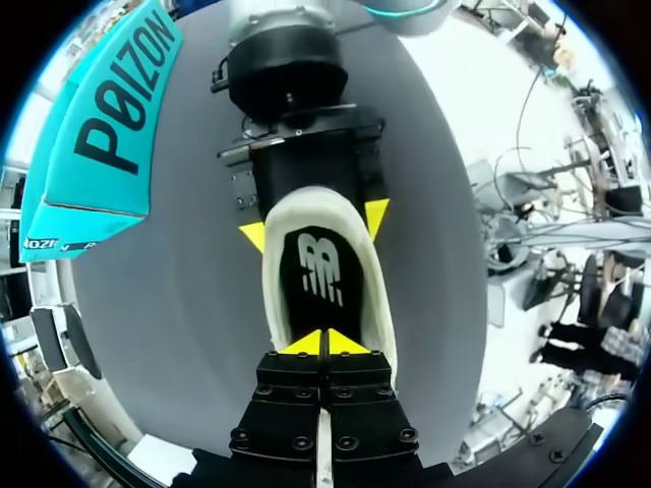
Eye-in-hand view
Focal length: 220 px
Input: The dark insole at (317, 272) and pixel (481, 151): distance (millimetres)?
Output: around 1439 millimetres
Input: Pixel (159, 313) and pixel (425, 170): distance (millimetres)?
Output: around 362 millimetres
Input: Pixel (448, 143) and pixel (168, 363): distance (millimetres)?
Output: around 463 millimetres
Input: Pixel (331, 129) and pixel (458, 102): distance (millimetres)?
Output: around 1519 millimetres
